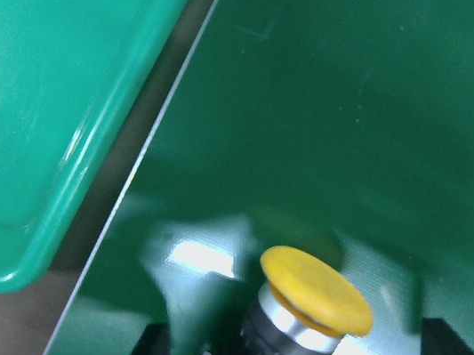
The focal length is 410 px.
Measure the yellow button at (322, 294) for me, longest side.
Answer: 0.038 m
